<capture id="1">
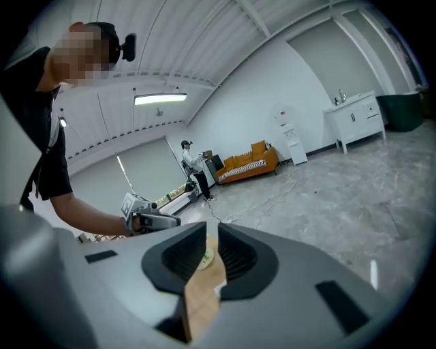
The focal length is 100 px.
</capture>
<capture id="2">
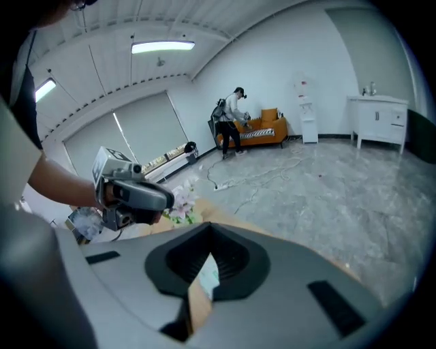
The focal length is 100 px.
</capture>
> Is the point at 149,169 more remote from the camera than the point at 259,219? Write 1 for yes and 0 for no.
1
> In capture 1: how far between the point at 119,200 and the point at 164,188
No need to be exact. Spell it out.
one hundred forty-two centimetres
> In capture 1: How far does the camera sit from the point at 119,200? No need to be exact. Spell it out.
two hundred twenty-five centimetres
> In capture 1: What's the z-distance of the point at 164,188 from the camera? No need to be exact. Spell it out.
three hundred ten centimetres
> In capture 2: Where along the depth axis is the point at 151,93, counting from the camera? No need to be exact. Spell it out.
two hundred thirty-two centimetres
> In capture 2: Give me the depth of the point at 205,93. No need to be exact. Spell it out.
two hundred eighty-seven centimetres
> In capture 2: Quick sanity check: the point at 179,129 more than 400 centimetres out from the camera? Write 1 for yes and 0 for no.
0
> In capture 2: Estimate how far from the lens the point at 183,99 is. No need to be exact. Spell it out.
two hundred eighty-seven centimetres
